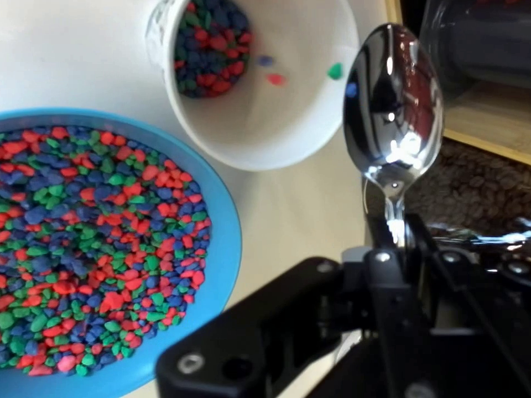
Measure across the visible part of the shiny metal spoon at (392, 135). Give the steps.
Real size ≈ 4.0 cm
Edges: (345, 135), (442, 135)
Size in the image = 442 - 345 = 97 px
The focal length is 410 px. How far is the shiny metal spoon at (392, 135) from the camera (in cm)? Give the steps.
Distance from the camera = focal length × real size / size in the image = 410 × 4.0 / 97 = 16.9 cm
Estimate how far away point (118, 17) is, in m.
0.219
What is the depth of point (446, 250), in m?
0.130
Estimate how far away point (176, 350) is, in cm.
8.7
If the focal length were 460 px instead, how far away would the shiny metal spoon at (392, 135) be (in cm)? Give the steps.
Distance from the camera = focal length × real size / size in the image = 460 × 4.0 / 97 = 19.0 cm
